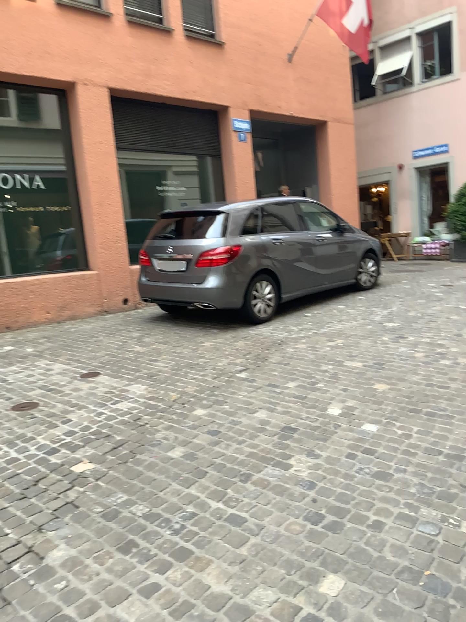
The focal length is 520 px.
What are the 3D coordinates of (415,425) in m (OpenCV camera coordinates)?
(1.14, 0.75, 3.21)

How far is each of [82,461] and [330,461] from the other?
4.63 ft

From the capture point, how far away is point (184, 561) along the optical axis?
2125 millimetres

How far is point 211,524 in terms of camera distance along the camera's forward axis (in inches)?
92.5

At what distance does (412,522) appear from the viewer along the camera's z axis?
7.46ft

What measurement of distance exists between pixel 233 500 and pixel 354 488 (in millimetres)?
606

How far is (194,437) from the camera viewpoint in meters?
3.24

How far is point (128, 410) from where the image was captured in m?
3.72

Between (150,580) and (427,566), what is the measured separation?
108cm

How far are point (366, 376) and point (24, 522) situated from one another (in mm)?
2717

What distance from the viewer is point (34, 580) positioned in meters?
2.06

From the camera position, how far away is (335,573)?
2.00 meters

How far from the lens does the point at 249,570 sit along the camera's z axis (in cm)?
205

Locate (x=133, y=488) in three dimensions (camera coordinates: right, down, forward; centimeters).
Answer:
(-51, 96, 268)

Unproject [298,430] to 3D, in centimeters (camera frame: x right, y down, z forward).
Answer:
(42, 79, 325)

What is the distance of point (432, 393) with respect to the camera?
146 inches
